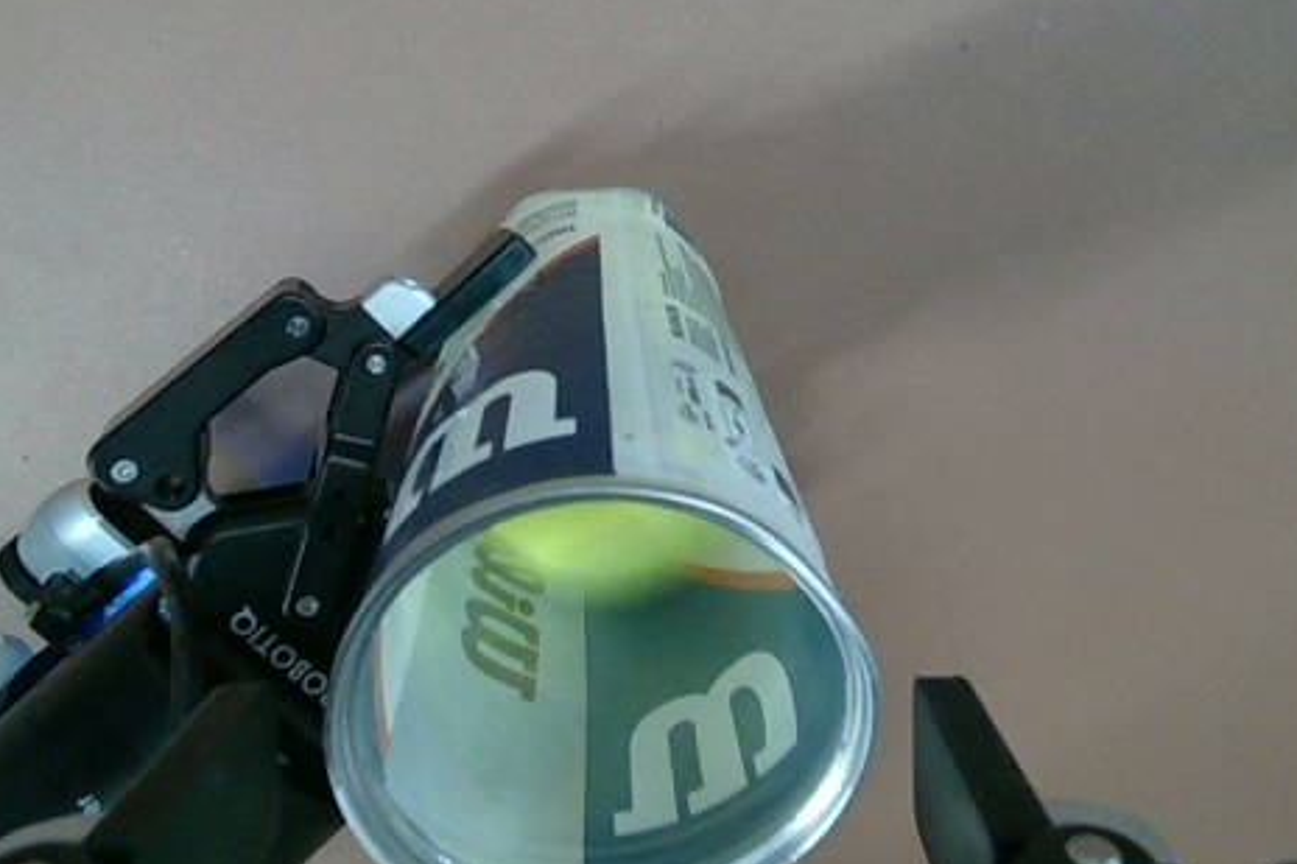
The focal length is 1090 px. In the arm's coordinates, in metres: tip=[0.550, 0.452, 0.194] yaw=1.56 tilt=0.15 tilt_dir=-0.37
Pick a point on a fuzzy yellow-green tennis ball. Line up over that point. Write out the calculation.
Fuzzy yellow-green tennis ball: at (610, 549)
Spot straight below the gripper: (625, 540)
Error right in the image ≈ -0.003 m
Error up in the image ≈ -0.002 m
Image right, in the arm's axes = (cos(yaw), sin(yaw)) = (cos(1.56), sin(1.56)) = (0.011, 1.000)
Image up, in the arm's axes = (-sin(yaw), cos(yaw)) = (-1.000, 0.011)
Move = error right × image right + error up × image up = -0.003 × (0.011, 1.000) + (-0.002) × (-1.000, 0.011) = (0.002, -0.003) m
Target = tip + move = (0.550, 0.452) + (0.002, -0.003) = (0.552, 0.449) m
Length of the move = √(0.002² + (-0.003)²) = 0.004 m
Lined up before the move (within 0.02 m)? 0.004 < 0.02, so yes
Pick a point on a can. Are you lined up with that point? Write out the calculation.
Can: at (602, 711)
Spot straight below the gripper: (625, 540)
Error right in the image ≈ -0.003 m
Error up in the image ≈ -0.019 m
Image right, in the arm's axes = (cos(yaw), sin(yaw)) = (cos(1.56), sin(1.56)) = (0.011, 1.000)
Image up, in the arm's axes = (-sin(yaw), cos(yaw)) = (-1.000, 0.011)
Move = error right × image right + error up × image up = -0.003 × (0.011, 1.000) + (-0.019) × (-1.000, 0.011) = (0.019, -0.003) m
Target = tip + move = (0.550, 0.452) + (0.019, -0.003) = (0.569, 0.449) m
Length of the move = √(0.019² + (-0.003)²) = 0.019 m
Lined up (within 0.02 m)? 0.019 < 0.02, so yes
